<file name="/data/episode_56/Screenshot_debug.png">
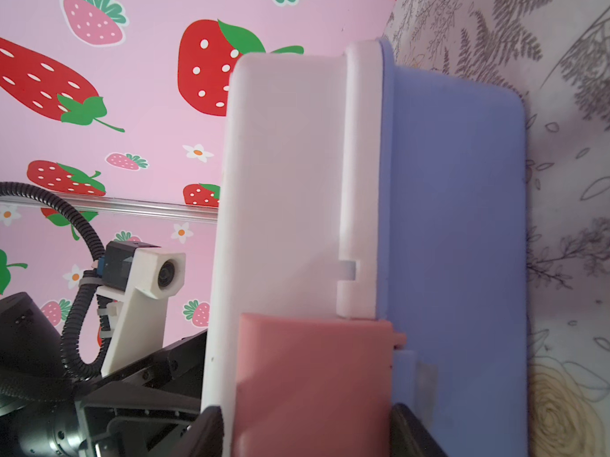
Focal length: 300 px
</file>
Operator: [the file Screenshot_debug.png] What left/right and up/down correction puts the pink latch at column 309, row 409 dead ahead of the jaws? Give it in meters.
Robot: 0.002 m right, 0.008 m up
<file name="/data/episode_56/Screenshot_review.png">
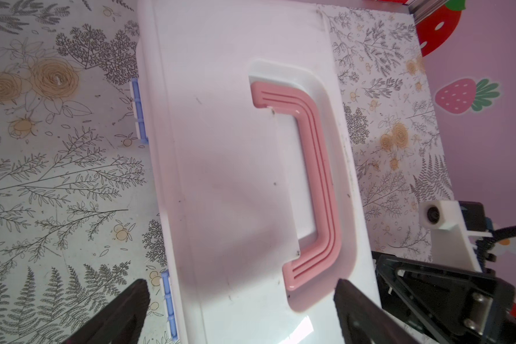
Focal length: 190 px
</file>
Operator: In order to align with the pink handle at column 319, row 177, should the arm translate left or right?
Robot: right
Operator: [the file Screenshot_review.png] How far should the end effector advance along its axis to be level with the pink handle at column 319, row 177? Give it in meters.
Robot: 0.063 m
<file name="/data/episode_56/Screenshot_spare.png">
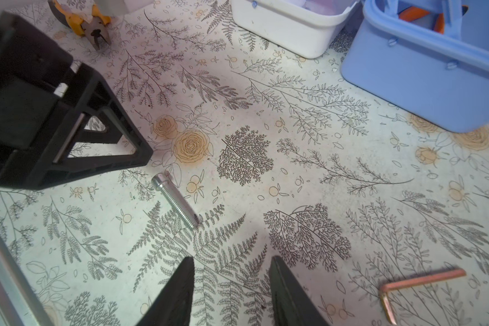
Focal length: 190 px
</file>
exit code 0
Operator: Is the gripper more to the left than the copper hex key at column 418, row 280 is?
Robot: yes
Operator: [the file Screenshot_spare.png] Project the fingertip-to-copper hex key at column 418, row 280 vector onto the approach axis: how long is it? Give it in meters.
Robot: 0.029 m
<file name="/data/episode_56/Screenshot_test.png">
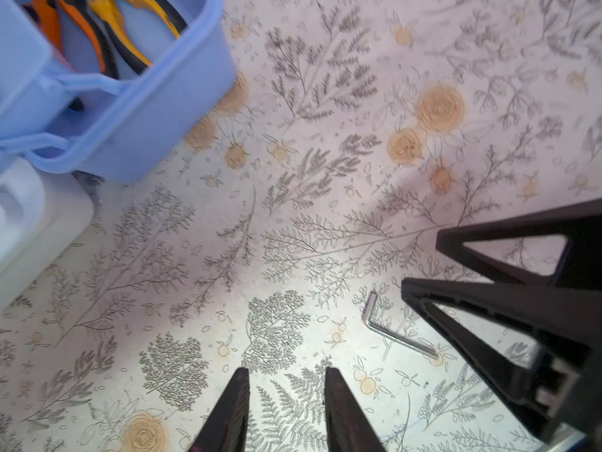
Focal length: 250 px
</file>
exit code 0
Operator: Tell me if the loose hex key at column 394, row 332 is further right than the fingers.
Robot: yes
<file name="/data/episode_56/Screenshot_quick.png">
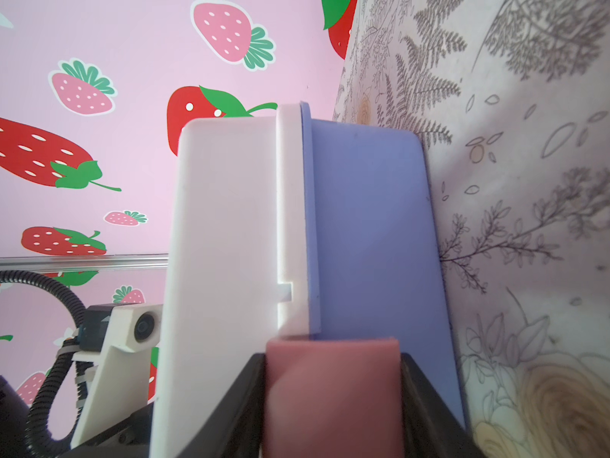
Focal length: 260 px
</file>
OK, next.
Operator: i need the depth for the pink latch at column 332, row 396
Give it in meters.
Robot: 0.085 m
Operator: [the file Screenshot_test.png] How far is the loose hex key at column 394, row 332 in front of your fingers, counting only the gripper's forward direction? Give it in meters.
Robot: 0.087 m
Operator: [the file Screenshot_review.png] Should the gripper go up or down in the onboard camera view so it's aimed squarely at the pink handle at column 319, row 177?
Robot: up
